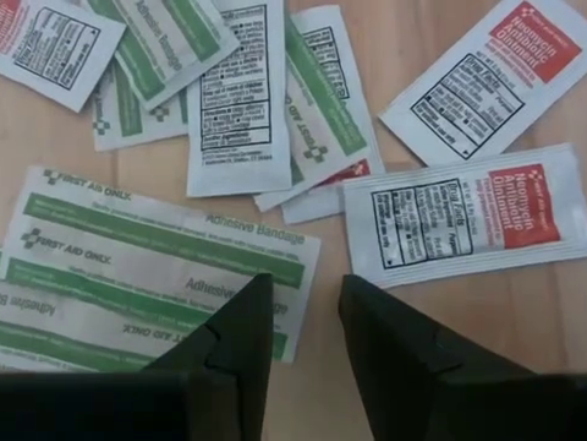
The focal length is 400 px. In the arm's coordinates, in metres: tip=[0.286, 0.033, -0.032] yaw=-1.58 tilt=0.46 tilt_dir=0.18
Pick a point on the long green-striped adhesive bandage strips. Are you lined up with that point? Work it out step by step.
Long green-striped adhesive bandage strips: at (154, 250)
Going straight down, the gripper lands at: (309, 288)
Gap right in the image ≈ -0.042 m
Gap up in the image ≈ 0.011 m
Image right, in the arm's axes = (cos(yaw), sin(yaw)) = (cos(-1.58), sin(-1.58)) = (-0.009, -1.000)
Image up, in the arm's axes = (-sin(yaw), cos(yaw)) = (1.000, -0.009)
Move = gap right × image right + gap up × image up = -0.042 × (-0.009, -1.000) + 0.011 × (1.000, -0.009) = (0.011, 0.042) m
Target = tip + move = (0.286, 0.033) + (0.011, 0.042) = (0.297, 0.075) m
Distance to move = √(0.011² + 0.042²) = 0.043 m
Lined up (within 0.02 m)? 0.043 ≥ 0.02, so no
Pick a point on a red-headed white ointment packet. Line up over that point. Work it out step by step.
Red-headed white ointment packet: at (466, 214)
Going straight down, the gripper lands at: (309, 288)
Gap right in the image ≈ 0.040 m
Gap up in the image ≈ 0.019 m
Image right, in the arm's axes = (cos(yaw), sin(yaw)) = (cos(-1.58), sin(-1.58)) = (-0.009, -1.000)
Image up, in the arm's axes = (-sin(yaw), cos(yaw)) = (1.000, -0.009)
Move = gap right × image right + gap up × image up = 0.040 × (-0.009, -1.000) + 0.019 × (1.000, -0.009) = (0.019, -0.040) m
Target = tip + move = (0.286, 0.033) + (0.019, -0.040) = (0.305, -0.007) m
Distance to move = √(0.019² + (-0.040)²) = 0.044 m
Lined up before the move (within 0.02 m)? 0.044 ≥ 0.02, so no
